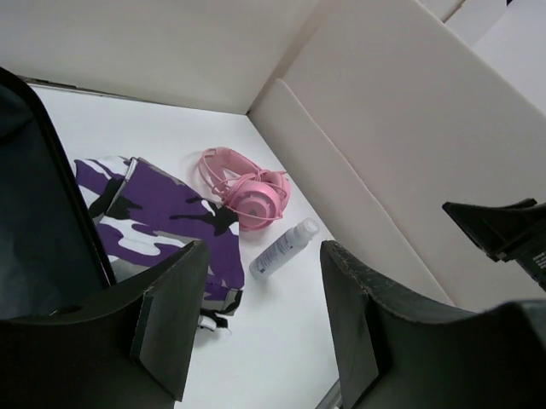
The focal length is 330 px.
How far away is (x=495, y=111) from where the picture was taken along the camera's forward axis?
2.280ft

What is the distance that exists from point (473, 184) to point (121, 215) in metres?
0.72

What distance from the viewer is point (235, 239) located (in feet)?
1.86

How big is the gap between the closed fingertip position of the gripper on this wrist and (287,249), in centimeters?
43.6

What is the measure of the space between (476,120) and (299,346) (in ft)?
1.97

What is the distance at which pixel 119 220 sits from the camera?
466mm

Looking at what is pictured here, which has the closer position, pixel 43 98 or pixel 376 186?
pixel 43 98

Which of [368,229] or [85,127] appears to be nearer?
[85,127]

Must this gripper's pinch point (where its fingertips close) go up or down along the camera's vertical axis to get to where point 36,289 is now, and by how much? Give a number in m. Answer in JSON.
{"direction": "down", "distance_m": 0.073}

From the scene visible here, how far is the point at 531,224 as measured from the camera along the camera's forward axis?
395 mm

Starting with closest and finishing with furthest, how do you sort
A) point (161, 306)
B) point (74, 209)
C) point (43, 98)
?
1. point (161, 306)
2. point (74, 209)
3. point (43, 98)

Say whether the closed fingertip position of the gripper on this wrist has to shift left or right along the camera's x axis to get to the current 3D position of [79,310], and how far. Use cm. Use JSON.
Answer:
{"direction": "left", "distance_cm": 3.7}

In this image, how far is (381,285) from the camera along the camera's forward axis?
0.09 m

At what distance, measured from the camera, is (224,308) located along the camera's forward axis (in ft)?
1.55

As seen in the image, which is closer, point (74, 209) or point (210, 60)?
point (74, 209)

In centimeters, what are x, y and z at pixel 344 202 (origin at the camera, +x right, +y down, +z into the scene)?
(19.1, -2.0, 92.7)

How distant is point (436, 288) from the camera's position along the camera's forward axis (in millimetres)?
819

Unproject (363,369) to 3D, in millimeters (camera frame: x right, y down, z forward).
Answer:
(22, 39, 82)

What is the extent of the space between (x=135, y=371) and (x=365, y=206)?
0.86m

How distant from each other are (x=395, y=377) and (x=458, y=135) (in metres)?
0.81

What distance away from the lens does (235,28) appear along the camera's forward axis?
29.69 inches

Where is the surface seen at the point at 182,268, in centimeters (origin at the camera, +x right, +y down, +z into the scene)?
(-3.1, 2.0, 11.1)

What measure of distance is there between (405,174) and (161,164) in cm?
57.0

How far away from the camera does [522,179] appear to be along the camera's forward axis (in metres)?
0.69

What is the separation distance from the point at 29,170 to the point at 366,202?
0.73 m

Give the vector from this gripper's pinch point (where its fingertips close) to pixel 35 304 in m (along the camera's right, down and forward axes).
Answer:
(-0.259, 0.089, 0.215)

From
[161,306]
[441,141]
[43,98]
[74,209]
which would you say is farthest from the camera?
[441,141]
